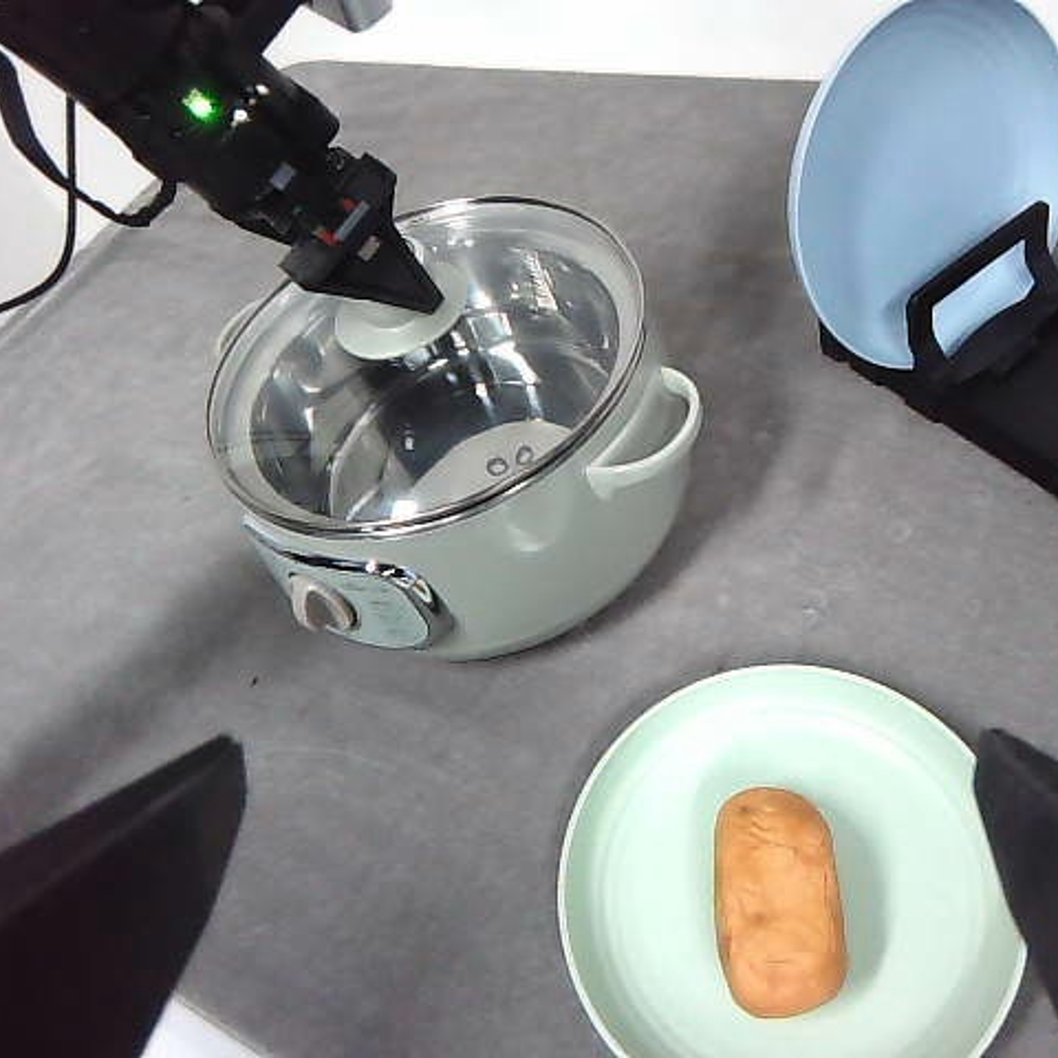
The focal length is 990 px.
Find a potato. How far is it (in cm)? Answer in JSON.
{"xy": [774, 858], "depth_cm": 40.6}
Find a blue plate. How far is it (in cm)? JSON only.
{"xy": [940, 126], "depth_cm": 56.2}
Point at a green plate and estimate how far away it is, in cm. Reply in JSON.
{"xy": [818, 732], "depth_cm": 48.3}
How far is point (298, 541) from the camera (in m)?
0.48
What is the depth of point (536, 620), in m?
0.51
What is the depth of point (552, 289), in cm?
58.0
